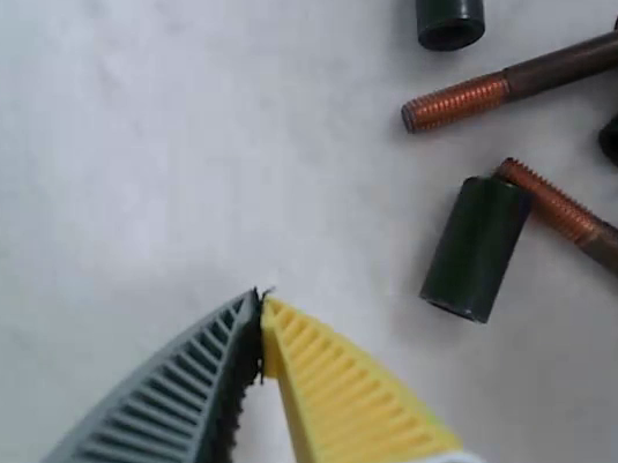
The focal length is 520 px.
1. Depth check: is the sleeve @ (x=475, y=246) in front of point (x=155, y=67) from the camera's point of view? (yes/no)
yes
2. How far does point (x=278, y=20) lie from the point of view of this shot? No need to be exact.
approx. 16 cm
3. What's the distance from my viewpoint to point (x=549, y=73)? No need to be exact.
approx. 15 cm
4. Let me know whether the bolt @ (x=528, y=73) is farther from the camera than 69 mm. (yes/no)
yes
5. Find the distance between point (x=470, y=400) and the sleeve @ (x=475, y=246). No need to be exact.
approx. 4 cm
